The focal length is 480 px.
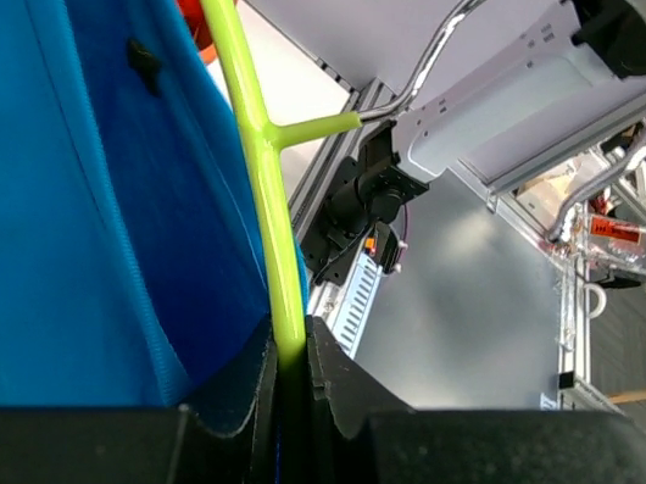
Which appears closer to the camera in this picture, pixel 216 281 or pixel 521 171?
pixel 216 281

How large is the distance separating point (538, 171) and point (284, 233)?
2.692 ft

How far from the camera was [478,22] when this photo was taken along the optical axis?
708 mm

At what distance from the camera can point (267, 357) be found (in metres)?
0.104

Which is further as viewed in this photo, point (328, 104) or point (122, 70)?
point (328, 104)

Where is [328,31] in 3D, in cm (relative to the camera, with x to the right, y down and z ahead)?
(0.8, -34.1, 78.3)

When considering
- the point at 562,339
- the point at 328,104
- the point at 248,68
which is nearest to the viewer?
the point at 248,68

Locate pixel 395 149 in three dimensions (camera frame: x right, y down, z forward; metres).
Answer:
(0.075, -0.097, 0.506)

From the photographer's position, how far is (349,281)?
0.601 metres

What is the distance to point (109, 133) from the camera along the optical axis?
0.170m

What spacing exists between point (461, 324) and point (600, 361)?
2.227 m

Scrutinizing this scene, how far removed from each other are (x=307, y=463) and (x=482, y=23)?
0.745 meters

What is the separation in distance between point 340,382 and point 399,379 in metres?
0.524

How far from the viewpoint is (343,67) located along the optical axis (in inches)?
31.76

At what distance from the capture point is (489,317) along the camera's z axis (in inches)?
29.13

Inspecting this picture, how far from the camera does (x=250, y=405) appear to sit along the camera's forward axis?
0.249 feet

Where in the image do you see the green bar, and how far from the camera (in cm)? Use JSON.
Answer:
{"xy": [265, 173], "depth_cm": 11.0}

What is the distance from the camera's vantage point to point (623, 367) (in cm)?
260.3
